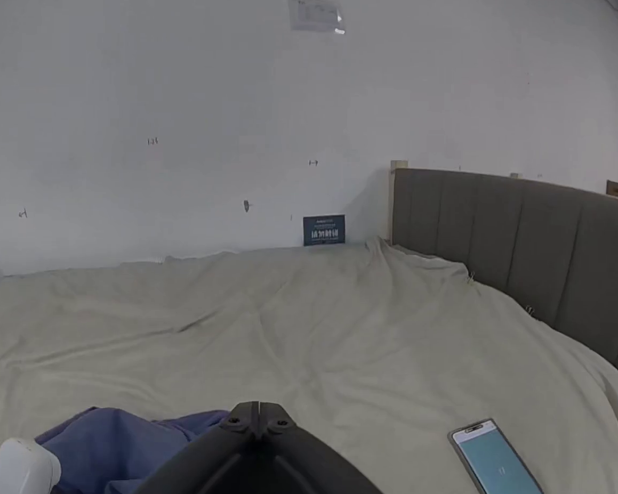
Kindly provide the distance between point (x=409, y=213) and point (x=92, y=364). Measure in centimeters. Roughly is fine. Leave out the unit. Answer: 104
Roughly how far is point (x=145, y=203) from point (x=128, y=200) in the actual scene? Measure in centimeters. Roughly is fine. Leave out the unit. Answer: 7
What depth does the camera see point (x=128, y=200) at? Measure in centimeters. Roughly is fine. Leave out the unit. Answer: 101
Looking at this photo, what's the depth of point (x=200, y=367)? Measure in centimeters. Roughly is fine. Leave out the unit. Answer: 44
which is deeper point (x=92, y=364) or point (x=19, y=84) Answer: point (x=19, y=84)
Could you work out the distance between point (x=19, y=84) and point (x=200, y=367)? Measure in centimeters. Roughly is fine. Leave out the unit. Answer: 139
i need the depth for point (x=409, y=213)
Measure in centimeters. Roughly is fine. Leave out the unit. Answer: 106
